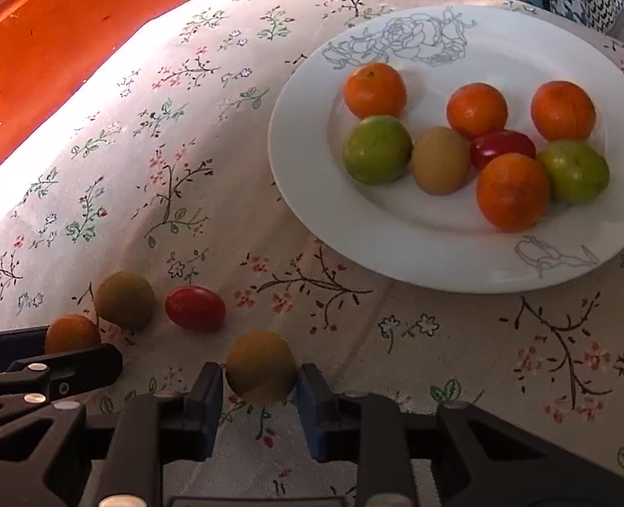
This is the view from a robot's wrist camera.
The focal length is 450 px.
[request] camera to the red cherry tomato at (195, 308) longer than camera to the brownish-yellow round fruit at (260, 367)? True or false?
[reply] True
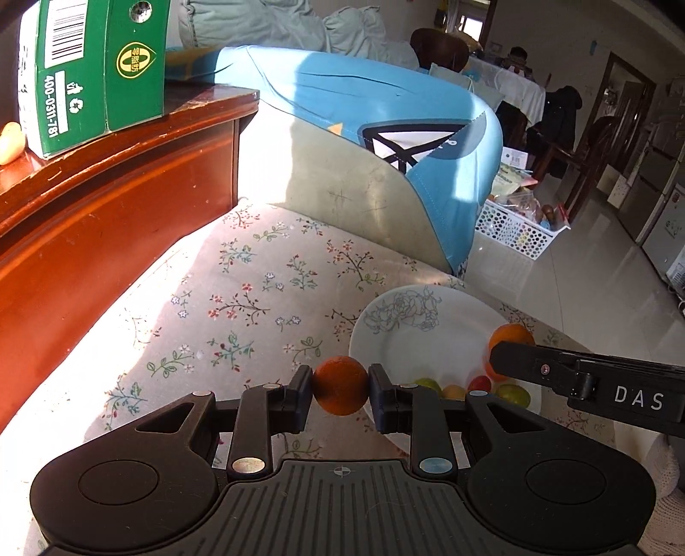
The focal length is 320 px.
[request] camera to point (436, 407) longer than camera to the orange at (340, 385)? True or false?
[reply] False
